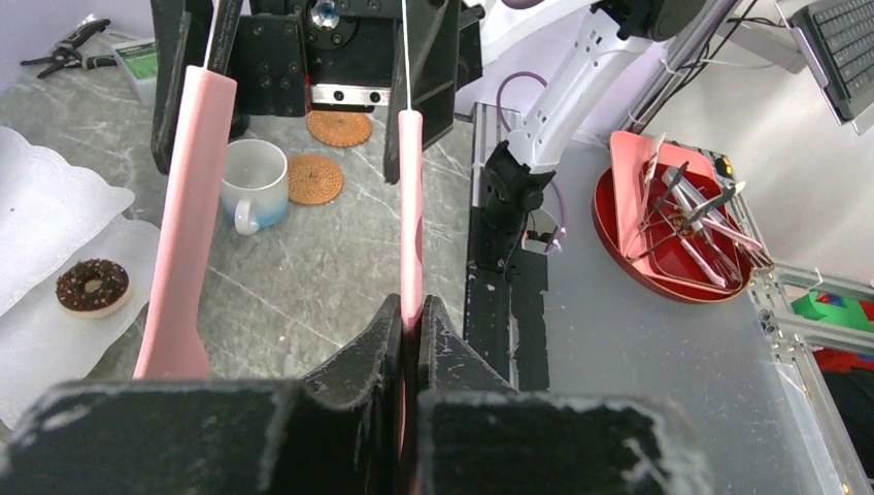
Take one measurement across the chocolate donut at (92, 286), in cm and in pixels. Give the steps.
Physical size ≈ 6.7 cm
Edge pixels: (92, 259), (92, 317)
Size in the image = 317 - 259 = 58 px
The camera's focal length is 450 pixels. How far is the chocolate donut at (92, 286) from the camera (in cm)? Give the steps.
Depth = focal length · physical size / size in the image = 450 · 6.7 / 58 = 52.0 cm
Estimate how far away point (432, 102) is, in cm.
21.6
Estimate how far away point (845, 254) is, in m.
1.194
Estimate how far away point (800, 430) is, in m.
0.632
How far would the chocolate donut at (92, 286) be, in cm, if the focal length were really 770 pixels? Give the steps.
Depth = focal length · physical size / size in the image = 770 · 6.7 / 58 = 88.9 cm
